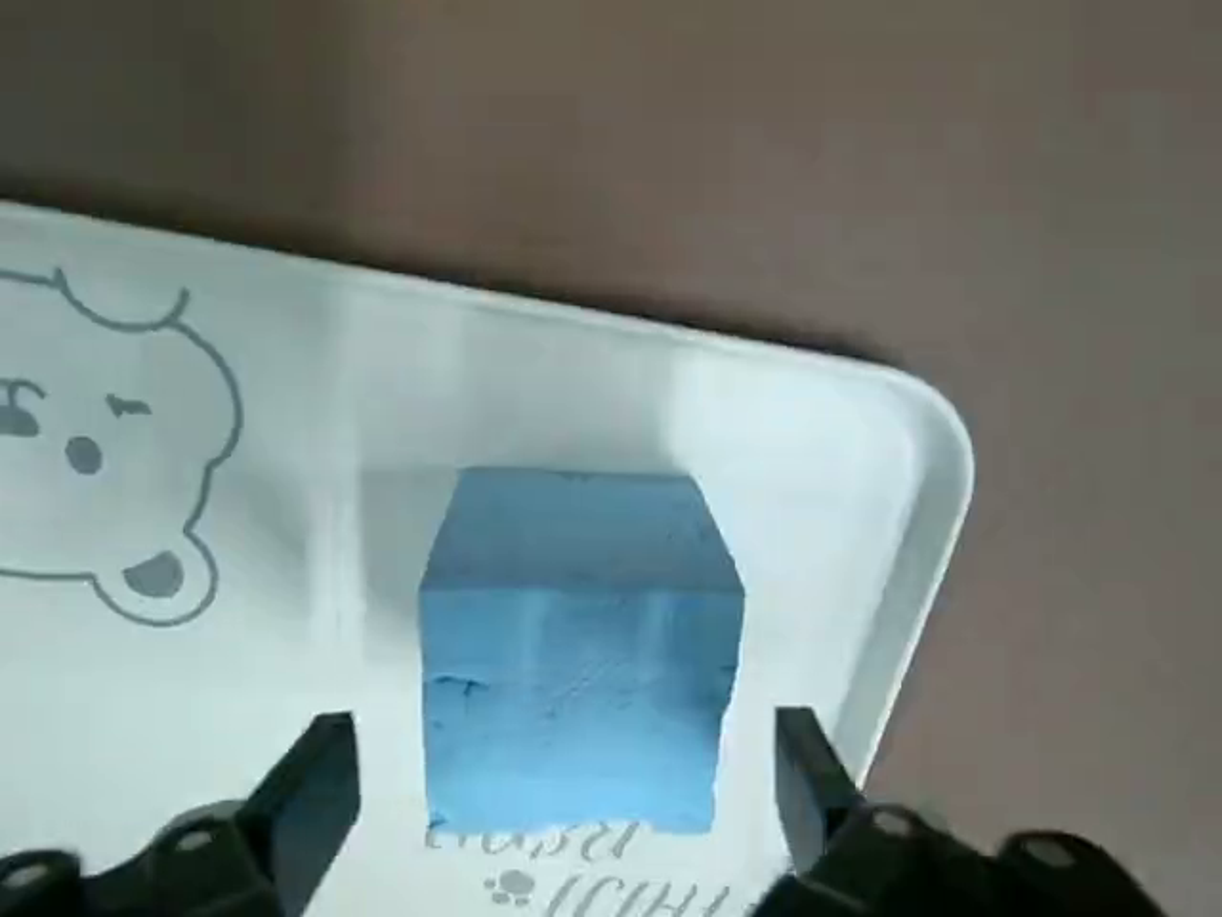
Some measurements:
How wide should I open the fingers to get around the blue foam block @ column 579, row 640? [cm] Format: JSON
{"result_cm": 6.8}

